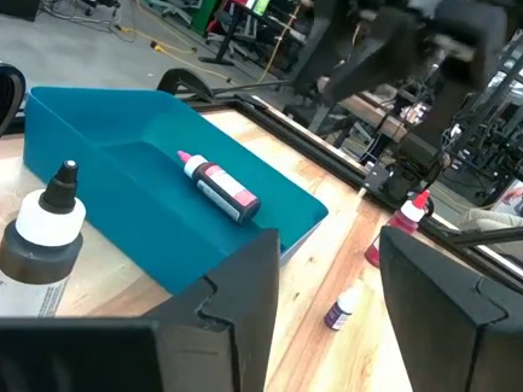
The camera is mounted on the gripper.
The pink-topped food coloring bottle has a width of 4 centimeters.
The vector from the pink-topped food coloring bottle at pixel (220, 187) to the table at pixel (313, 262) has a length of 14 centimeters.
Seen from the camera, the pink-topped food coloring bottle lies at a depth of 43 centimeters.
